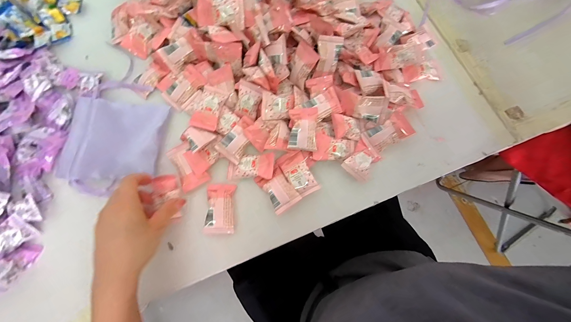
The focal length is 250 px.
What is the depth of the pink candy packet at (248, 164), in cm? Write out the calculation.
Edge pixels: (228, 167), (274, 166)
Physical span ≈ 6.8 cm
Span in pixels = √((274 - 228)² + (167 - 166)²) = 46 px
Distance from the camera = focal length · physical span / span in pixels = 250 · 6.8 / 46 = 37.0 cm
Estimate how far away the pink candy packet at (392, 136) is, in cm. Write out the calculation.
Edge pixels: (366, 145), (406, 118)
Physical span ≈ 7.3 cm
Span in pixels = √((406 - 366)² + (145 - 118)²) = 48 px
Distance from the camera = focal length · physical span / span in pixels = 250 · 7.3 / 48 = 38.0 cm
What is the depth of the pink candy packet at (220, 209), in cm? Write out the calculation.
Edge pixels: (221, 183), (218, 234)
Physical span ≈ 7.1 cm
Span in pixels = √((221 - 218)² + (234 - 183)²) = 51 px
Distance from the camera = focal length · physical span / span in pixels = 250 · 7.1 / 51 = 34.8 cm
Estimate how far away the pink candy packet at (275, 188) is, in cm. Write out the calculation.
Edge pixels: (257, 176), (280, 214)
Physical span ≈ 6.3 cm
Span in pixels = √((280 - 257)² + (214 - 176)²) = 44 px
Distance from the camera = focal length · physical span / span in pixels = 250 · 6.3 / 44 = 35.8 cm
